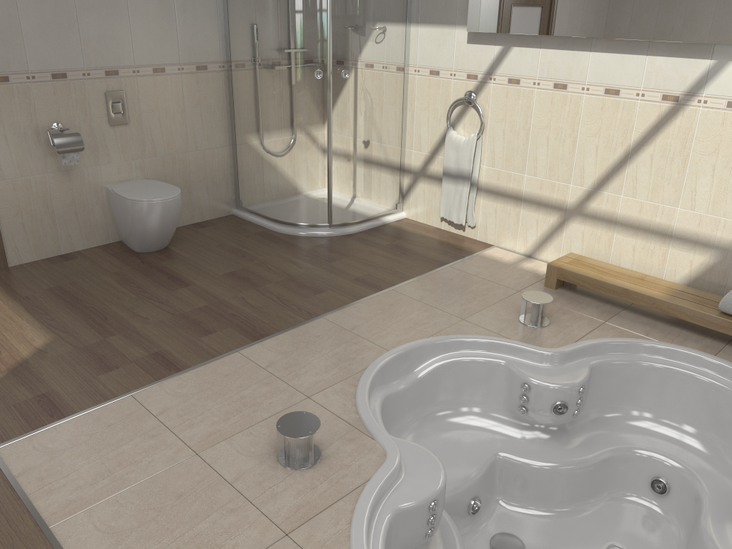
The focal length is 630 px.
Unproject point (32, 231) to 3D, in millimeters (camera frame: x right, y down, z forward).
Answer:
(-1948, -253, 3702)

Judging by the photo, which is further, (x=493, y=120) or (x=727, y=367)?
(x=493, y=120)

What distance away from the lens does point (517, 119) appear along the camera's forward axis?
379cm

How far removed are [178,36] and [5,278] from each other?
5.86ft

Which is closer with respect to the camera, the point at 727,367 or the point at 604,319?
the point at 727,367

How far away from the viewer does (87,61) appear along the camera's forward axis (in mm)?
3643

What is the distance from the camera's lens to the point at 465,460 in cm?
278

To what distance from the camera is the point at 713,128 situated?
9.98ft

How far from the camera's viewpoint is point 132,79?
12.7ft

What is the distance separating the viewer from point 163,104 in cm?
404

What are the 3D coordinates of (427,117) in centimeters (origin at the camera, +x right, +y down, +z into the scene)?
(42, -106, 427)

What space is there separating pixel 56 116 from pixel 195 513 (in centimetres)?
265

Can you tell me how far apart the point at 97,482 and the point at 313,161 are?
2540mm

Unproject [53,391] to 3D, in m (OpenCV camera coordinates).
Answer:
(-1.24, 0.46, 2.52)

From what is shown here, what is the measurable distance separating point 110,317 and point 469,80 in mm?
2519

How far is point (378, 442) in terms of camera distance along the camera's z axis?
7.37 feet

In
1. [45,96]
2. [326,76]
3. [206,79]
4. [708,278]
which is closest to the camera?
[708,278]

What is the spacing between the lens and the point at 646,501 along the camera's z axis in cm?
288

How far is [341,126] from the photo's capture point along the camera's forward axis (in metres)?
4.04

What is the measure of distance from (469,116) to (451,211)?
0.63m

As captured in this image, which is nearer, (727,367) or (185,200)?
(727,367)

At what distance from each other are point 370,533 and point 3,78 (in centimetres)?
303

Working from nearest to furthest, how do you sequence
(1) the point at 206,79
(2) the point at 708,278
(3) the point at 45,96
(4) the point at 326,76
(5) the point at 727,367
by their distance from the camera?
(5) the point at 727,367, (2) the point at 708,278, (3) the point at 45,96, (4) the point at 326,76, (1) the point at 206,79
